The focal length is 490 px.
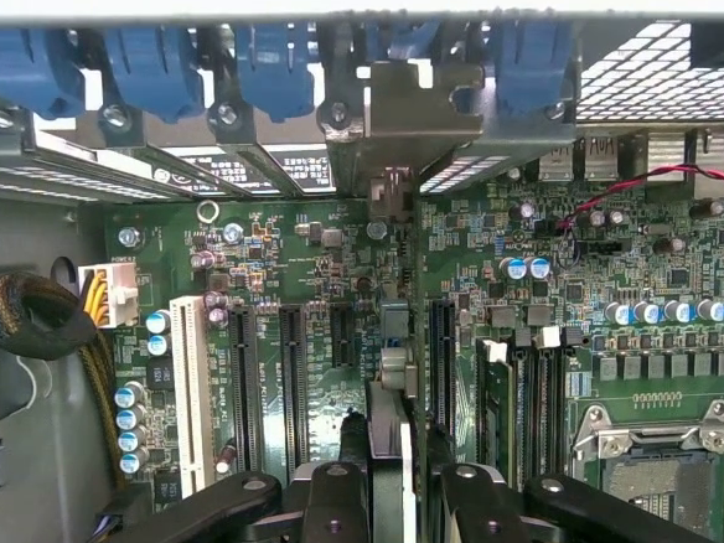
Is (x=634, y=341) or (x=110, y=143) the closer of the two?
(x=110, y=143)

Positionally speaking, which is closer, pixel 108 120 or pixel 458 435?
pixel 108 120

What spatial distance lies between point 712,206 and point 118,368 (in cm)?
25.2

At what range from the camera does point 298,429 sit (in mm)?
204

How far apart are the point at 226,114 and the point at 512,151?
0.057m

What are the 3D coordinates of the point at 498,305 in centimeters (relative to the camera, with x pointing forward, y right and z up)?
(20.4, 5.7, -1.4)

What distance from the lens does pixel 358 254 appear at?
0.662 ft

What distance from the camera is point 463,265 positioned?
20.3 cm

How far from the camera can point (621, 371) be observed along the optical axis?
8.11 inches

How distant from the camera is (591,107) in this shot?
147 millimetres

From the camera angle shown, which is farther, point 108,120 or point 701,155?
point 701,155

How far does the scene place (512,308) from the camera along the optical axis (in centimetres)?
20.2

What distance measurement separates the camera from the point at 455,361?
0.657 ft

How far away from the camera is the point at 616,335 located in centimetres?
20.6

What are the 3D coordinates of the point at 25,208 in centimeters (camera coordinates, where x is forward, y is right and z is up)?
(16.2, -11.2, 2.1)

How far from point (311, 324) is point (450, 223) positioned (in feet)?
0.232

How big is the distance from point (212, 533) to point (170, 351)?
0.416 ft
